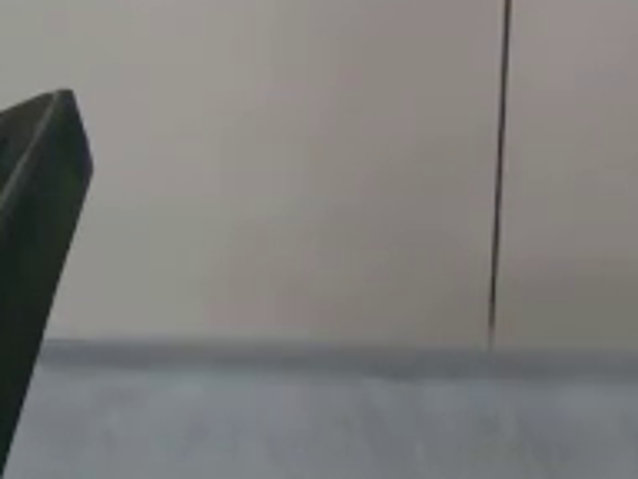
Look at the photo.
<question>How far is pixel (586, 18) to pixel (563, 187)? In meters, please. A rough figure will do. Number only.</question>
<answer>0.12</answer>
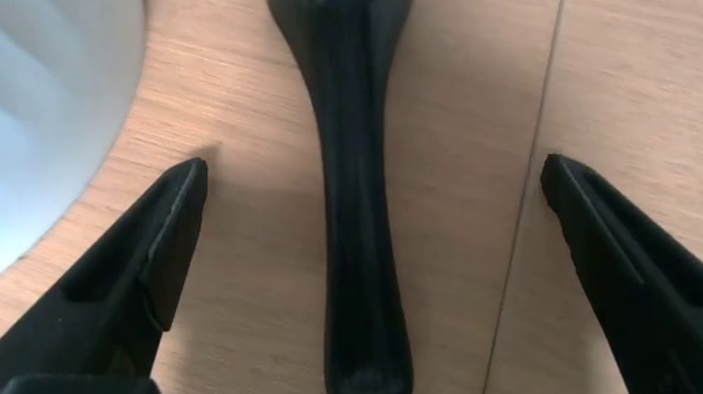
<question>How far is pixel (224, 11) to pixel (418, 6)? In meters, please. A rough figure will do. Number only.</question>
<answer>0.07</answer>
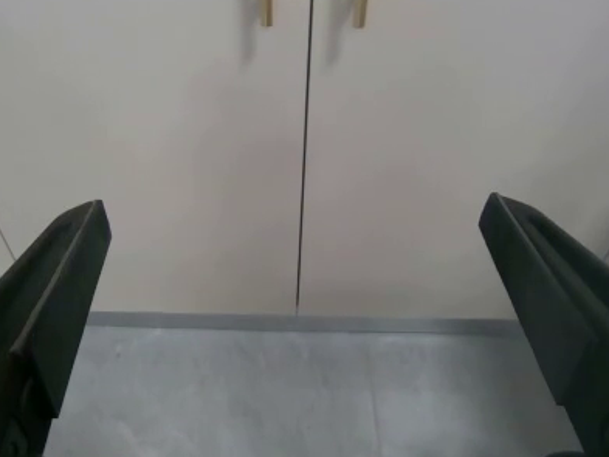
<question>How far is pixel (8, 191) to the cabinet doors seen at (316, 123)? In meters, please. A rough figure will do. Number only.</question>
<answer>0.37</answer>
